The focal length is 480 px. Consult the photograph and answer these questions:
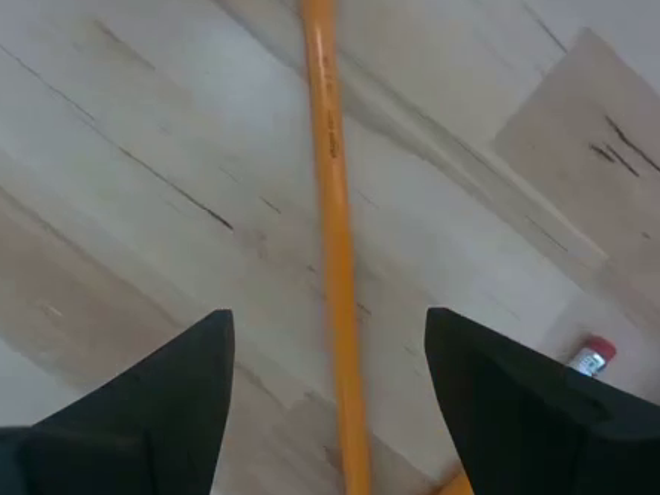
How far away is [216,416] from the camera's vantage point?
88 mm

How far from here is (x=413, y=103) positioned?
0.143 meters

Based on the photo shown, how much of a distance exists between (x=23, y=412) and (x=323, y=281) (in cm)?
10.0

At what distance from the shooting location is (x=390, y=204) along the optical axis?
0.480 ft

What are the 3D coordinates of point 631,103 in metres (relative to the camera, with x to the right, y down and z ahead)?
(0.090, -0.044, 0.153)

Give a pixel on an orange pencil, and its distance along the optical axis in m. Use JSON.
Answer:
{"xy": [330, 254], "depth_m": 0.143}

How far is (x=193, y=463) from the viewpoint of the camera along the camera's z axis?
74mm

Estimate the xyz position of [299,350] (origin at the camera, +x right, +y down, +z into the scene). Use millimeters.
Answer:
(-10, 31, 148)

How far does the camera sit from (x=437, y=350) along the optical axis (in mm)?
102

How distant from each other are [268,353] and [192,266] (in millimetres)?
35

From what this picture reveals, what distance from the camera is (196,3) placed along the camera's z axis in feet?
0.428

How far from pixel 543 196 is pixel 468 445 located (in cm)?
9.0

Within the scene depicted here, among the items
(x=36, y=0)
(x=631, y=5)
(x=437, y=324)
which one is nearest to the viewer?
(x=437, y=324)

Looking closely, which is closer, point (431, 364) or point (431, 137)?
point (431, 364)

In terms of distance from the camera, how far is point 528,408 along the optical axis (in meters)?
0.072

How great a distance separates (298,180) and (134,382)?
0.085 m

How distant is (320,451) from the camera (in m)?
0.154

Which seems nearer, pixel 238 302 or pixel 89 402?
pixel 89 402
